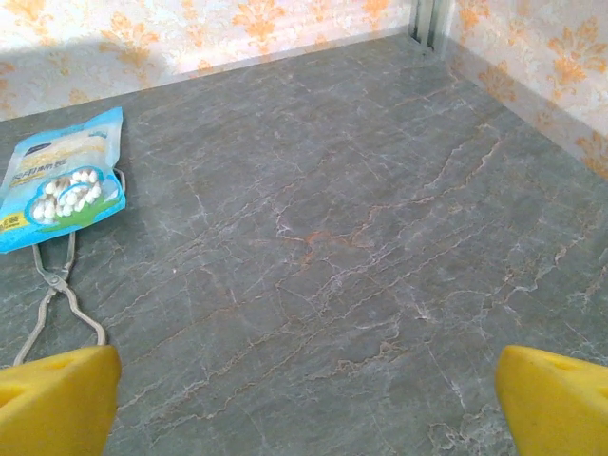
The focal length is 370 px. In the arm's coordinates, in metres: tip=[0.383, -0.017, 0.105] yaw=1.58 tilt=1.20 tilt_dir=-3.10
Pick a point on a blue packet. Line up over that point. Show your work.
Blue packet: at (60, 187)
Spot straight below the gripper: (328, 448)
Error right in the picture ≈ -0.176 m
Error up in the picture ≈ 0.152 m
Picture right, in the arm's axes = (cos(yaw), sin(yaw)) = (cos(1.58), sin(1.58)) = (-0.009, 1.000)
Picture up, in the arm's axes = (-sin(yaw), cos(yaw)) = (-1.000, -0.009)
Move = error right × picture right + error up × picture up = -0.176 × (-0.009, 1.000) + 0.152 × (-1.000, -0.009) = (-0.150, -0.177) m
New position = tip + move = (0.383, -0.017) + (-0.150, -0.177) = (0.233, -0.194) m
Distance to move = √((-0.150)² + (-0.177)²) = 0.232 m
Already lined up (within 0.02 m)? 0.232 ≥ 0.02, so no
